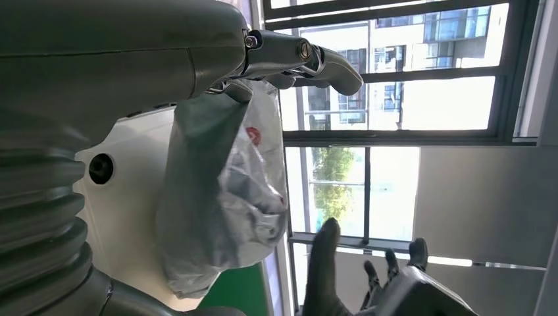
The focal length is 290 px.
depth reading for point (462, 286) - 9.1 feet
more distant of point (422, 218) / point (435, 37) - Point (422, 218)
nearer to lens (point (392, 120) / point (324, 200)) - Point (392, 120)
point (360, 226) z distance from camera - 10.5 feet
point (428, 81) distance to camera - 8.0 feet
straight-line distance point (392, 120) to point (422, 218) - 3.1 feet
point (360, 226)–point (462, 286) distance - 3.6 feet
